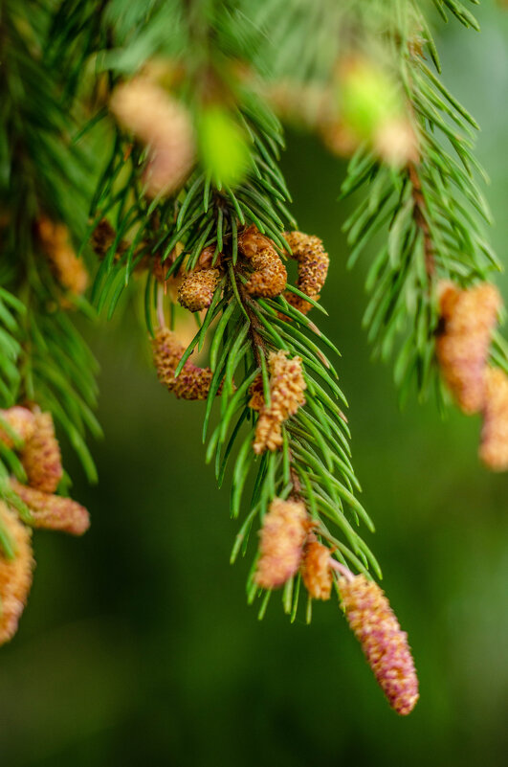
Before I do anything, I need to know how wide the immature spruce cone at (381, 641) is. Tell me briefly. 8 millimeters or so.
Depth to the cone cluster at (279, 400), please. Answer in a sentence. The depth is 183 millimeters.
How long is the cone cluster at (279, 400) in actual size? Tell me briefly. 18 millimeters end to end.
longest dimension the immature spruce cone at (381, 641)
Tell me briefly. Maybe 25 millimeters.
